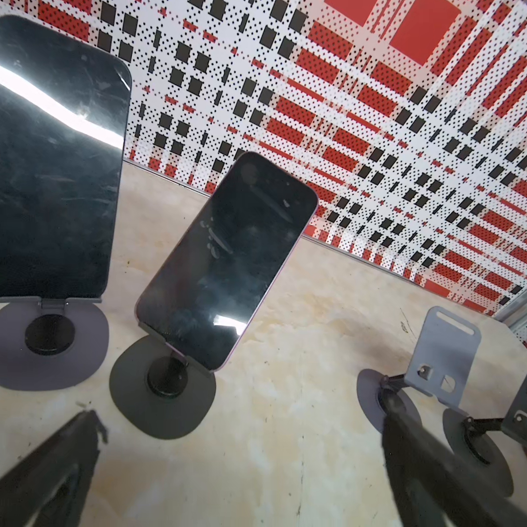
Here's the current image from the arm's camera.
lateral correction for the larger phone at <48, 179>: 113mm to the left.
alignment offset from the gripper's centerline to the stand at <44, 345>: 144mm to the left, 67mm down.
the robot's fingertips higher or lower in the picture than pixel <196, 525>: Higher.
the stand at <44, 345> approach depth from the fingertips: 112mm.
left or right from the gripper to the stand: Left.
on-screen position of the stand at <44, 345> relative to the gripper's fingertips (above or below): Above.
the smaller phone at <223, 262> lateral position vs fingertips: 9mm to the left.
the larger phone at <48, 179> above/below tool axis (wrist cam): 47mm up.
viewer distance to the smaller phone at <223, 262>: 213mm.
